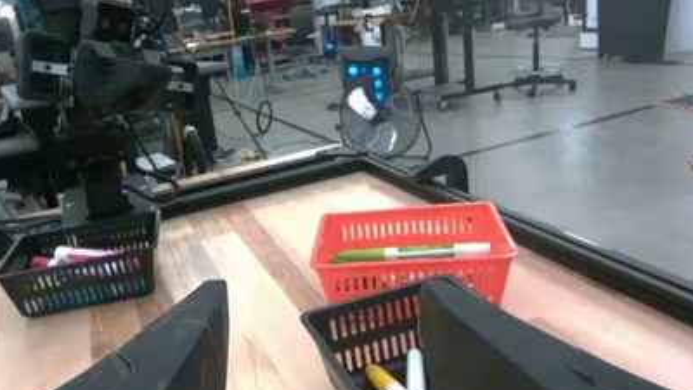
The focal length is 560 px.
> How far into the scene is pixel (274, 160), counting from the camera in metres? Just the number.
0.88
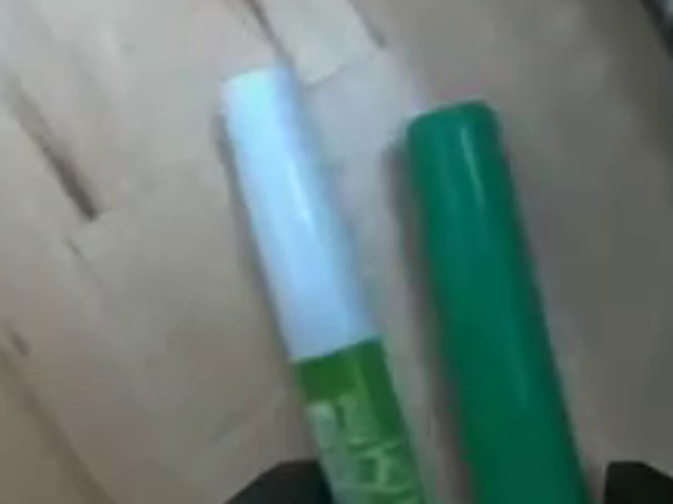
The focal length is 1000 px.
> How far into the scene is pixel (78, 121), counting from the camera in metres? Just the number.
0.10
